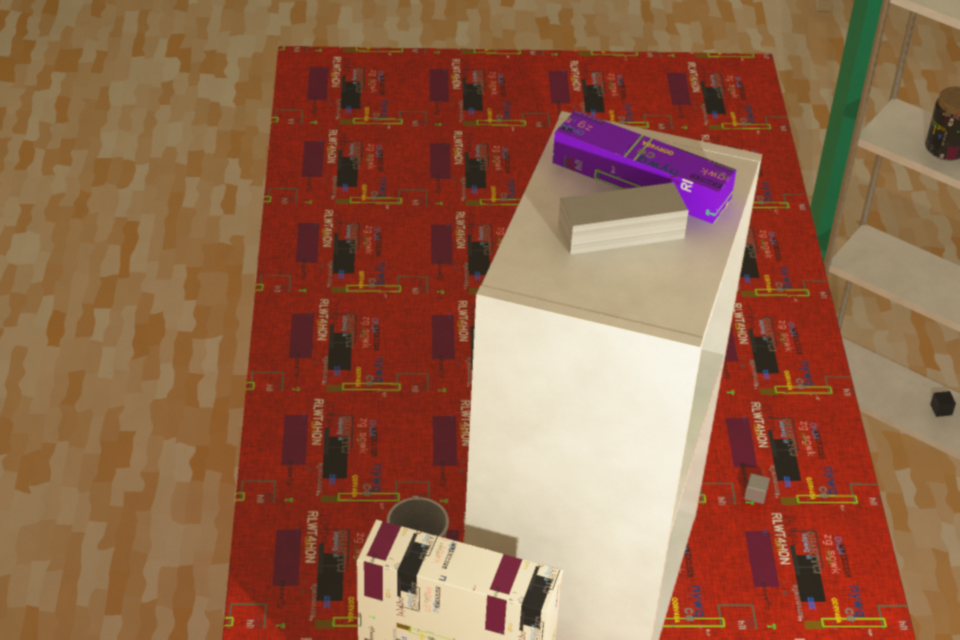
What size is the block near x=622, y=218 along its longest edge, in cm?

12 centimeters

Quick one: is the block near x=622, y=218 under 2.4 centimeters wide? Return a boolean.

False

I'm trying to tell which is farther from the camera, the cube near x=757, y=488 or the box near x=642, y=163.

The cube

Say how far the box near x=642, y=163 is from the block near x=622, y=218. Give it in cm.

8 centimeters

